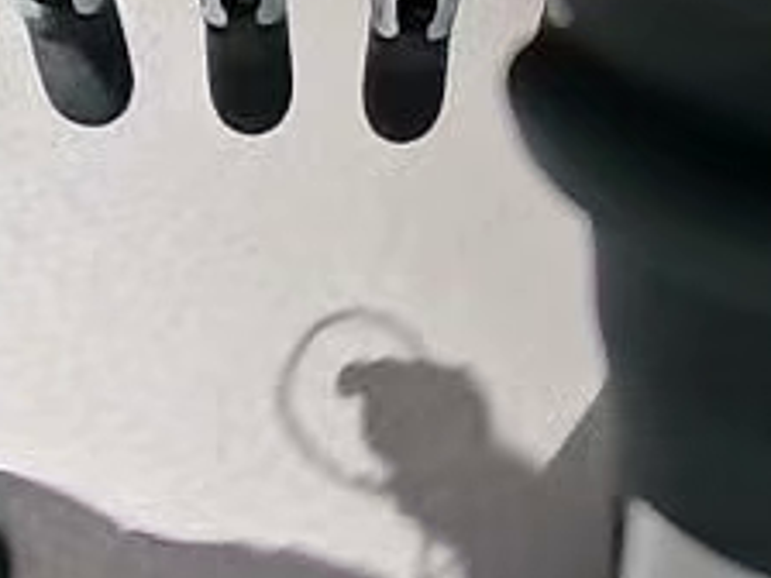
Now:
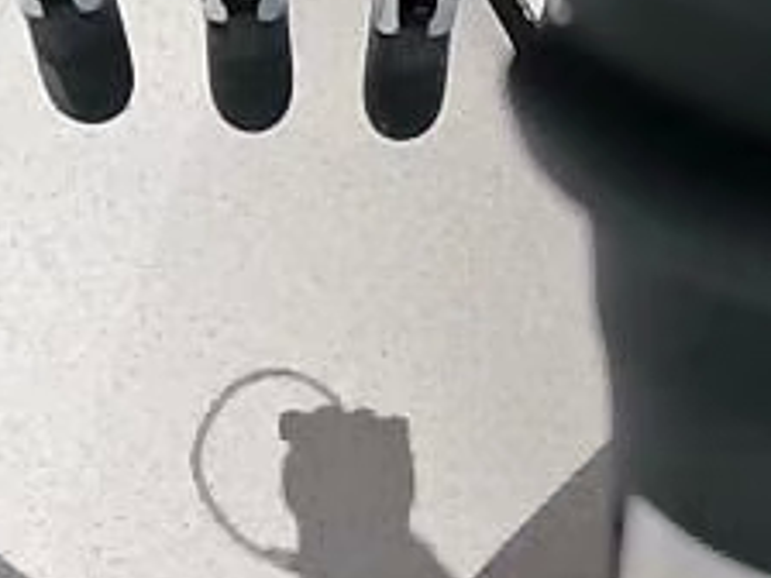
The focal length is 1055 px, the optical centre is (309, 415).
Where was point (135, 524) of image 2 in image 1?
[208, 452]
